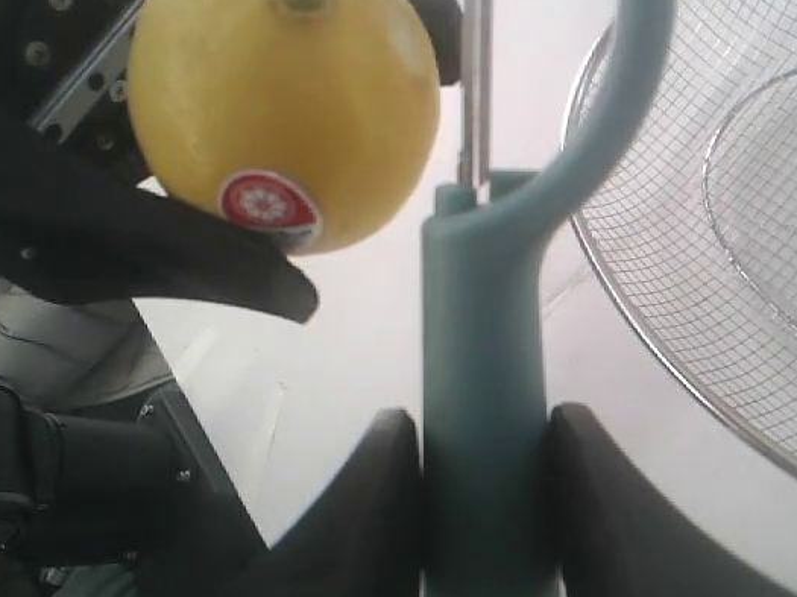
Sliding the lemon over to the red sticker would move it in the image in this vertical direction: down.
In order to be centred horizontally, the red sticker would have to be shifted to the right.
